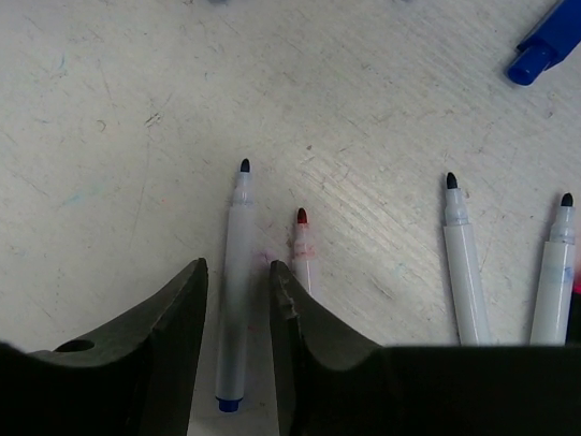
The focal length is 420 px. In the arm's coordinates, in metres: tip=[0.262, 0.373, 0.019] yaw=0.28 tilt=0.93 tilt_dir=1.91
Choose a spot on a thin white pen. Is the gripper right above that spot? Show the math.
Thin white pen: at (234, 315)
Going straight down, the gripper lands at: (237, 272)
Error right in the image ≈ 0.000 m
Error up in the image ≈ -0.015 m
Image right, in the arm's axes = (cos(yaw), sin(yaw)) = (cos(0.28), sin(0.28)) = (0.961, 0.276)
Image up, in the arm's axes = (-sin(yaw), cos(yaw)) = (-0.276, 0.961)
Move = error right × image right + error up × image up = 0.000 × (0.961, 0.276) + (-0.015) × (-0.276, 0.961) = (0.004, -0.014) m
Target = tip + move = (0.262, 0.373) + (0.004, -0.014) = (0.266, 0.359) m
Distance to move = √(0.004² + (-0.014)²) = 0.015 m
Lined up (within 0.02 m)? 0.015 < 0.02, so yes
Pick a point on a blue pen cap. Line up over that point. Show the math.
Blue pen cap: at (558, 33)
Going straight down, the gripper lands at: (237, 272)
Error right in the image ≈ 0.104 m
Error up in the image ≈ 0.077 m
Image right, in the arm's axes = (cos(yaw), sin(yaw)) = (cos(0.28), sin(0.28)) = (0.961, 0.276)
Image up, in the arm's axes = (-sin(yaw), cos(yaw)) = (-0.276, 0.961)
Move = error right × image right + error up × image up = 0.104 × (0.961, 0.276) + 0.077 × (-0.276, 0.961) = (0.079, 0.103) m
Target = tip + move = (0.262, 0.373) + (0.079, 0.103) = (0.341, 0.476) m
Distance to move = √(0.079² + 0.103²) = 0.130 m
Lined up to begin with (within 0.02 m)? 0.130 ≥ 0.02, so no
